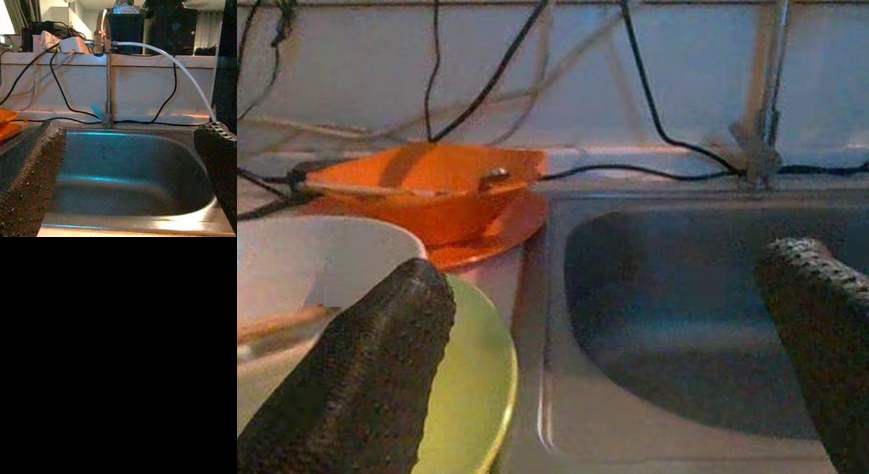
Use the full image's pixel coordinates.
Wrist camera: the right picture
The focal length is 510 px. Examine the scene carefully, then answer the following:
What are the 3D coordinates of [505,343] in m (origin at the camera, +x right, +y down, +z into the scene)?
(-0.025, 0.055, 0.262)

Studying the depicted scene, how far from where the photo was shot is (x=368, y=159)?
1.520 ft

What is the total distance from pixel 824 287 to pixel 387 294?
7.2 cm

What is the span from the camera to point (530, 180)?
0.40 m

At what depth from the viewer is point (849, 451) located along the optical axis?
7.2 cm

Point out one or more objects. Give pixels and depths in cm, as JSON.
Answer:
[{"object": "green plate", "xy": [470, 386], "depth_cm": 23.3}]

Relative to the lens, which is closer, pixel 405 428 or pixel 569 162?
pixel 405 428

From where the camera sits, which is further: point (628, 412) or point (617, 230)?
point (617, 230)

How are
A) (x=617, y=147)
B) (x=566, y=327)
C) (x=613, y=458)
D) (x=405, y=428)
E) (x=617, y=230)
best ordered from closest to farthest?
(x=405, y=428) → (x=613, y=458) → (x=566, y=327) → (x=617, y=230) → (x=617, y=147)

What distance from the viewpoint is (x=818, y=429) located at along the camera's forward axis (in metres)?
0.08

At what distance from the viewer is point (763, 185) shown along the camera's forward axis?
0.56m

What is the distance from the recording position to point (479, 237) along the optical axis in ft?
1.37

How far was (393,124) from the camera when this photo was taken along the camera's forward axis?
22.25 inches

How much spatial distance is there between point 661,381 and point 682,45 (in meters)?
0.35

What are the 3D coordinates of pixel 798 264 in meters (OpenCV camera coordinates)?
(0.044, 0.005, 0.090)

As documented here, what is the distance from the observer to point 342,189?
1.038ft

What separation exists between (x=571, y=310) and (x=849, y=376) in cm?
26.6
